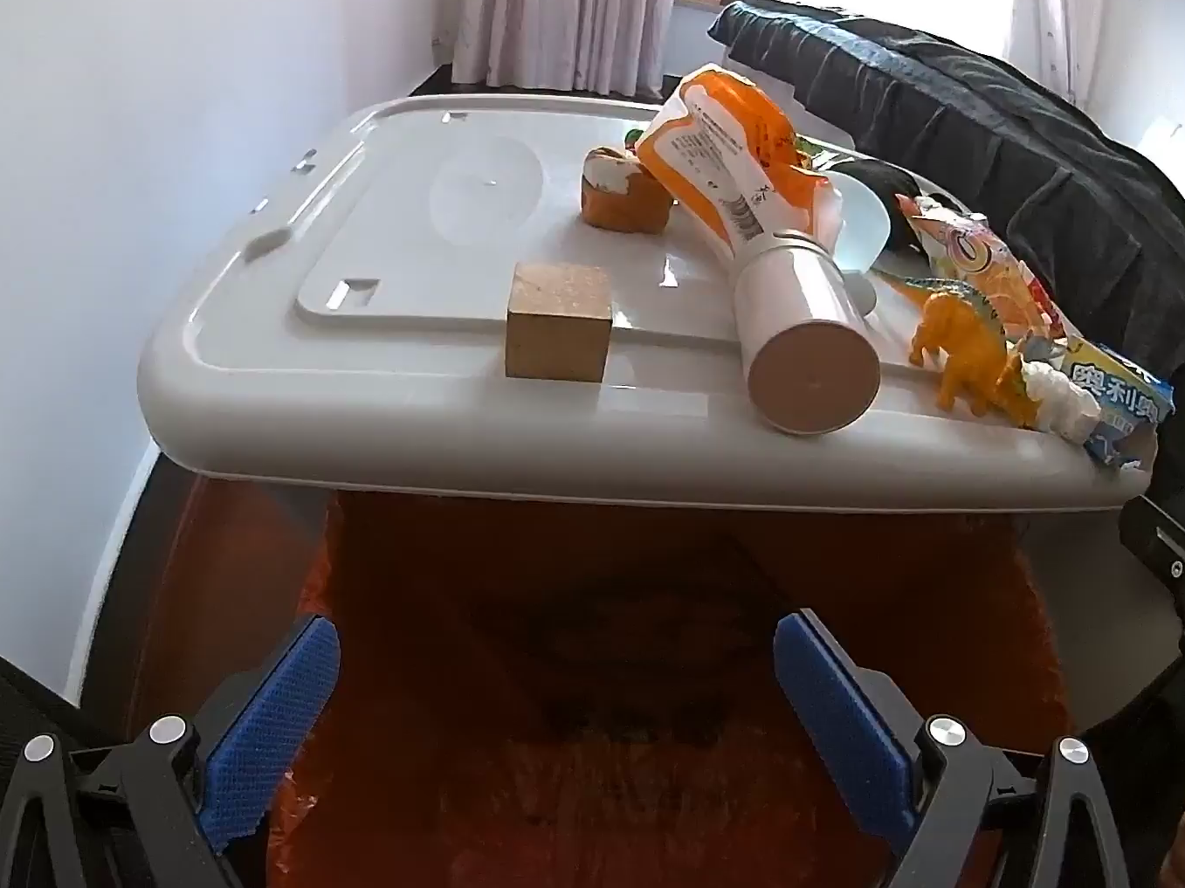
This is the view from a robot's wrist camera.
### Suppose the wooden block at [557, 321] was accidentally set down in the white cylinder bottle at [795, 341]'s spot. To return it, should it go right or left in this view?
Left

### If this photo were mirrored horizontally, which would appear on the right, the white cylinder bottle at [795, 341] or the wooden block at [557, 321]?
The wooden block

